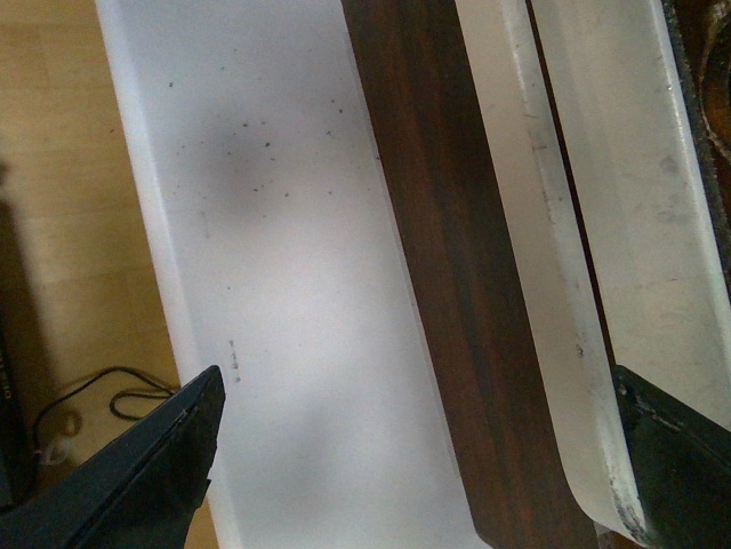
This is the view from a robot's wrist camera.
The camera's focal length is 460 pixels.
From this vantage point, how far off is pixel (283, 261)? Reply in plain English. The range from the camera to pixel (283, 261) is 9.1 inches.
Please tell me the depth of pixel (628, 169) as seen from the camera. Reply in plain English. Pixel (628, 169) sits 4.0 inches from the camera.
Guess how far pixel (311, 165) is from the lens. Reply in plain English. In camera coordinates, pixel (311, 165) has a depth of 9.5 inches.
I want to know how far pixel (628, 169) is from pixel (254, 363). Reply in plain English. The actual distance between pixel (628, 169) and pixel (254, 363) is close to 7.0 inches.
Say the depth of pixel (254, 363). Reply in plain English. In camera coordinates, pixel (254, 363) has a depth of 8.7 inches.
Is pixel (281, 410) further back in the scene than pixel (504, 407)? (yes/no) yes
